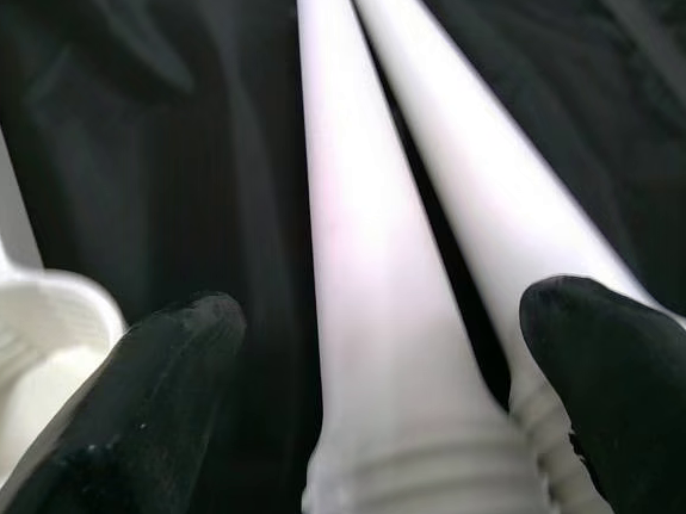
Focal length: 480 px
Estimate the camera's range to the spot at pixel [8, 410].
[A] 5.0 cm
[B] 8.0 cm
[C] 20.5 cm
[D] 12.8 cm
D

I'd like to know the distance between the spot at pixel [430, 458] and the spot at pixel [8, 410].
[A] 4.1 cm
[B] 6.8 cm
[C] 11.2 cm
C

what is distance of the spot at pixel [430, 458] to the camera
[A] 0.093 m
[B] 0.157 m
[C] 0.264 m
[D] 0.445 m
A

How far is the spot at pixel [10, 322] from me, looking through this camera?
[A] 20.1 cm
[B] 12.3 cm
B

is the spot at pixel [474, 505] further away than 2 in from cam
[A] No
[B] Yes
B

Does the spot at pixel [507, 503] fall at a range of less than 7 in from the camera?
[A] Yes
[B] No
A

